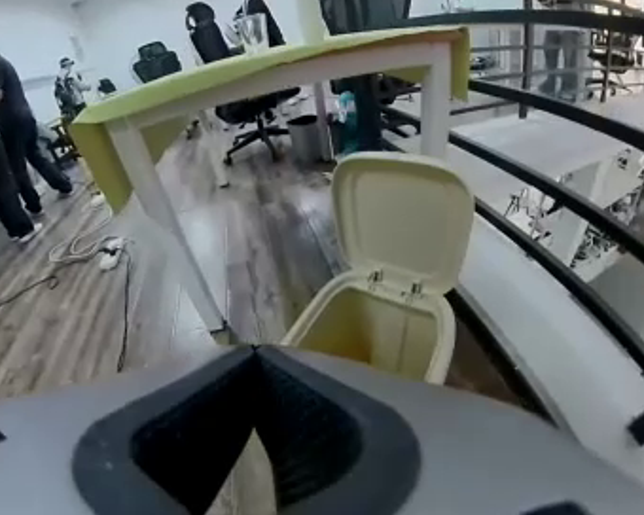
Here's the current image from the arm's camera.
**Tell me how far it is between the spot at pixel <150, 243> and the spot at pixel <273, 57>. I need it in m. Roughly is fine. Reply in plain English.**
It's about 1.4 meters.

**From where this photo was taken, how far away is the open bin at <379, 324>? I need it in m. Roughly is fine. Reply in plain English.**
The open bin at <379, 324> sits about 0.6 meters away.

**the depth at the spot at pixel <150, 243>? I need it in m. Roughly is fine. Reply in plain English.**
I'd estimate 1.4 meters.

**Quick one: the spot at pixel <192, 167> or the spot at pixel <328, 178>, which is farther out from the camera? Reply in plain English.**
The spot at pixel <192, 167>, I'd say.

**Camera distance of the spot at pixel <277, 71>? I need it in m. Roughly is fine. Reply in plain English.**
I'd say 0.5 meters.

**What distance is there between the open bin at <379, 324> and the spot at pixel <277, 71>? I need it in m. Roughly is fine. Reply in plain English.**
Around 0.5 meters, point to point.

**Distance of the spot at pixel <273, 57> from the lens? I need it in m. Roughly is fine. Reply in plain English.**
Roughly 0.5 meters from the viewpoint.

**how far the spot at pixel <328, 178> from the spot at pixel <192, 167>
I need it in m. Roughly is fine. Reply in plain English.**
Around 1.3 meters.

